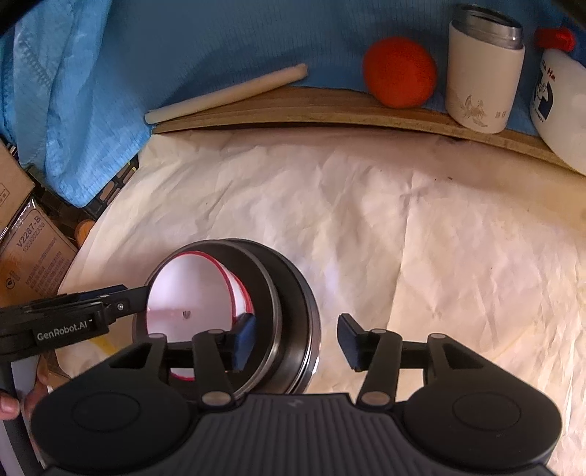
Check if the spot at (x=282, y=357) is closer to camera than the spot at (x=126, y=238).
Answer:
yes
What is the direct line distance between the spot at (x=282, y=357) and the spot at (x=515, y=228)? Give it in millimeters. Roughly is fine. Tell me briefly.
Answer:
Just about 243 millimetres.
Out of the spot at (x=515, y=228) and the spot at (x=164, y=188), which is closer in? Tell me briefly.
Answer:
The spot at (x=515, y=228), by the look of it.
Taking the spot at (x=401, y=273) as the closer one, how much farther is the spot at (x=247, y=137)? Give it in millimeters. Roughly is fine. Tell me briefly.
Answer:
Just about 122 millimetres.
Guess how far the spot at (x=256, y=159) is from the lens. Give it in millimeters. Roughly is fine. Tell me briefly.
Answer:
About 319 millimetres.
